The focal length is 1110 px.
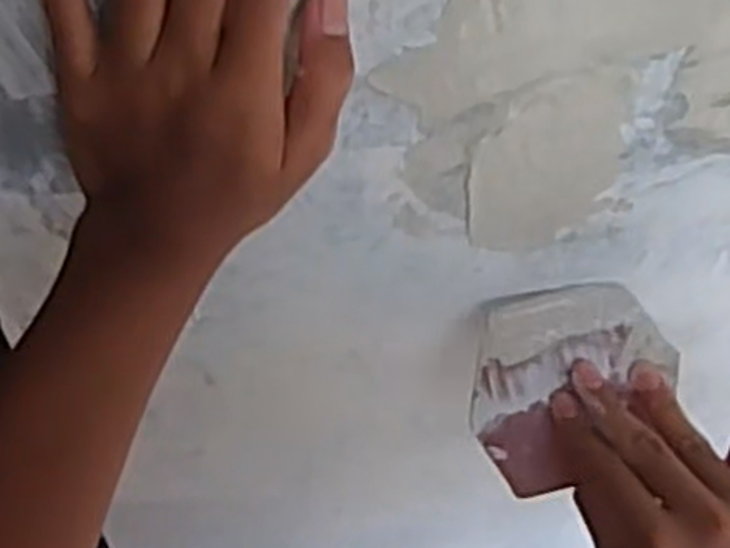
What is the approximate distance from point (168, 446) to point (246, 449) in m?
0.045

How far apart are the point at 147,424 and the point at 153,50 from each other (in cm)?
29.0

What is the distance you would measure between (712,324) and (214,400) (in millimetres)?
262

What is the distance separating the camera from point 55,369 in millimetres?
391

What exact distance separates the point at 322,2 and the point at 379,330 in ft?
0.697

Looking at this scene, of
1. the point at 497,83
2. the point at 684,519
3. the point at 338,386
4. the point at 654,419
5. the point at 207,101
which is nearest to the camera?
the point at 207,101

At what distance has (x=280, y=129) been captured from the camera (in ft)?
1.274

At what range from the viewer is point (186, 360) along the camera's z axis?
0.562 m

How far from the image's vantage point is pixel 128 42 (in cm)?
36.5

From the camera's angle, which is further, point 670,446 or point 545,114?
point 670,446

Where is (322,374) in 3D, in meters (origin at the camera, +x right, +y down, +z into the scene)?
(-0.022, 0.053, 0.580)

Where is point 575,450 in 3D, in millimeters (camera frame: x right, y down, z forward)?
(101, 85, 530)

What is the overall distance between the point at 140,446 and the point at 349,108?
0.947ft

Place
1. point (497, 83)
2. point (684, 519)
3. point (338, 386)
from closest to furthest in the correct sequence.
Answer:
1. point (497, 83)
2. point (684, 519)
3. point (338, 386)

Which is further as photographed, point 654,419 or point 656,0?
point 654,419

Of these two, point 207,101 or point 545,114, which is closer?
point 207,101

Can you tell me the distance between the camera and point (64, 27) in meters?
0.367

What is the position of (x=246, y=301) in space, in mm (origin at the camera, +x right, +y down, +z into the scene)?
(-55, 13, 518)

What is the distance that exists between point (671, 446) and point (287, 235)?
20.3 cm

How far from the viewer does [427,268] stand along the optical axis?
512 millimetres

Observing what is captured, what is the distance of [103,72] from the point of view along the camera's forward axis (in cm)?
37.7

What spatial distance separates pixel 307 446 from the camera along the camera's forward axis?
2.116 ft

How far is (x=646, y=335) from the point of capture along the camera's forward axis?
1.747 ft
